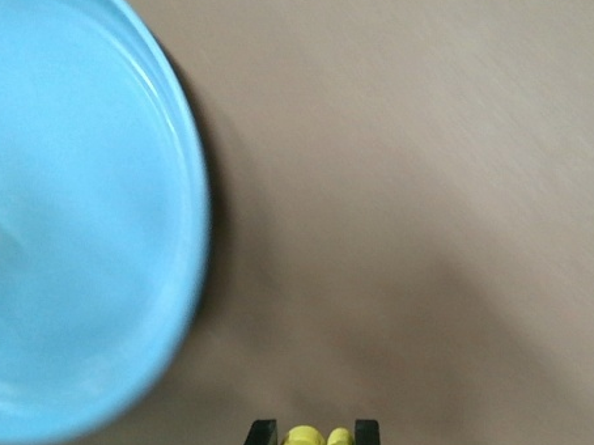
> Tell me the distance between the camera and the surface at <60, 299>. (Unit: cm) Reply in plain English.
Looking through the camera, the surface at <60, 299> is about 22.4 centimeters away.
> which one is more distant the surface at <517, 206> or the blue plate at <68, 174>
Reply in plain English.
Of the two, the surface at <517, 206> and the blue plate at <68, 174>, the farther is the blue plate at <68, 174>.
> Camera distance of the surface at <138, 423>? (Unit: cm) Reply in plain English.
From the viewpoint of this photo, the surface at <138, 423> is 22.4 centimeters away.
